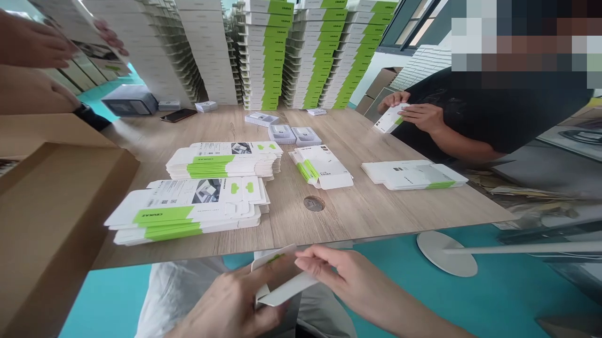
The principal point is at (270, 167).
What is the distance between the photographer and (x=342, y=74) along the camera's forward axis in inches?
27.31

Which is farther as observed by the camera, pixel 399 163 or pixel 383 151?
pixel 383 151

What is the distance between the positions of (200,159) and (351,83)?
2.907 feet

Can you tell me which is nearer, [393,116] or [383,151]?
[383,151]

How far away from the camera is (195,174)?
32.7cm

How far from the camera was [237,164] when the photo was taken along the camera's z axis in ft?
1.084

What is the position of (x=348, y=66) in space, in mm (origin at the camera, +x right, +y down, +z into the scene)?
(353, -609, 662)

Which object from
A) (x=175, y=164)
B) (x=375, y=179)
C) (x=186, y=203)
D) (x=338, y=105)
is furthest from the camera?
(x=338, y=105)

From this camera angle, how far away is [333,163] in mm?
389

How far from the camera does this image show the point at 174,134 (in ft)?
1.861

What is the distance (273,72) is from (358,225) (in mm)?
802

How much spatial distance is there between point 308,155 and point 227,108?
24.27 inches

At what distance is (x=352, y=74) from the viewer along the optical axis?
27.46 inches

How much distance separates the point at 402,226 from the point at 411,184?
163 mm

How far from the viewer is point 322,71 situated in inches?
26.38

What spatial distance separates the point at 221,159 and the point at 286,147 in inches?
10.83

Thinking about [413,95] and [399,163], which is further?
[413,95]

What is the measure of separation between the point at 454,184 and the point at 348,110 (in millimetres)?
669

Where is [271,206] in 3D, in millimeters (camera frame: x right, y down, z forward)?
(1, 125, 348)

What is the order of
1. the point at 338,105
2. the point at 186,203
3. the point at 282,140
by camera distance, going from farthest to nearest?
1. the point at 338,105
2. the point at 282,140
3. the point at 186,203

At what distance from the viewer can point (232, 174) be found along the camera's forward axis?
34.0 centimetres

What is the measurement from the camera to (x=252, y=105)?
0.752m

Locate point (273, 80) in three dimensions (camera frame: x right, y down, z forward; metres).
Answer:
(0.011, -0.516, 0.658)
